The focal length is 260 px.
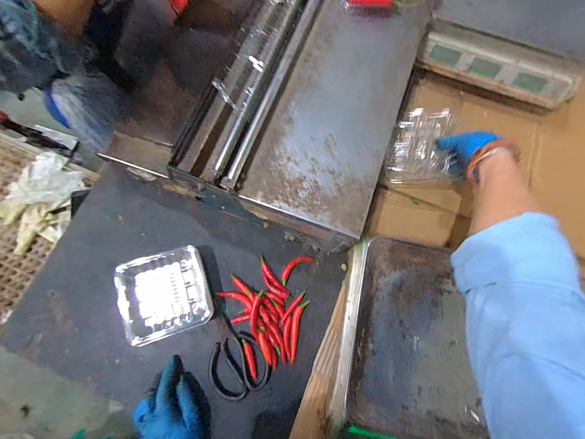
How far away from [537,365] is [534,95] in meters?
0.58

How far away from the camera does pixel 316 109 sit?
38.6 centimetres

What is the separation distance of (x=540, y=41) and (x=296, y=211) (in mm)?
575

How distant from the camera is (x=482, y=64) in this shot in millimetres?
517

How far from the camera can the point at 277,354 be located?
1.472ft

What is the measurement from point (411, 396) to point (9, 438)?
161.7 cm

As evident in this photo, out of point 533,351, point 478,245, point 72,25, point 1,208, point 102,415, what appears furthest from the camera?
point 102,415

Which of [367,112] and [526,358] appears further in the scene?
[367,112]

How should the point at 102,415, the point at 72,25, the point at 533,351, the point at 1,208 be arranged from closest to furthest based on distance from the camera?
the point at 533,351
the point at 72,25
the point at 1,208
the point at 102,415

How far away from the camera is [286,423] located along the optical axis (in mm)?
423

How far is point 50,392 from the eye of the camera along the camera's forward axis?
1.17m

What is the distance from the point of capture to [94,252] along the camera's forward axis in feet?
1.59

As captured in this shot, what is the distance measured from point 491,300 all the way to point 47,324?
66.6cm

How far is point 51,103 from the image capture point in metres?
0.49

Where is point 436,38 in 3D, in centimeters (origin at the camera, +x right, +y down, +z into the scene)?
(28.2, -35.4, 51.1)

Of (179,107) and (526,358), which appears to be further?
(179,107)

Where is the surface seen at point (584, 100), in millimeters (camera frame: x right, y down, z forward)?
(659, -267, 588)

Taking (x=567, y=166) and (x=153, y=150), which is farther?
(x=567, y=166)

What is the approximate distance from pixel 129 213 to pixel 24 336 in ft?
0.87

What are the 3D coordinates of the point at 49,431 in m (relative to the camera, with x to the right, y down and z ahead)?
(-0.964, 0.840, 1.034)

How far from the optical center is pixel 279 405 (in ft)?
1.41

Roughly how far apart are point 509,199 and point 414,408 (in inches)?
11.30

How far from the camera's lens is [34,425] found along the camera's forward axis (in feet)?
3.69
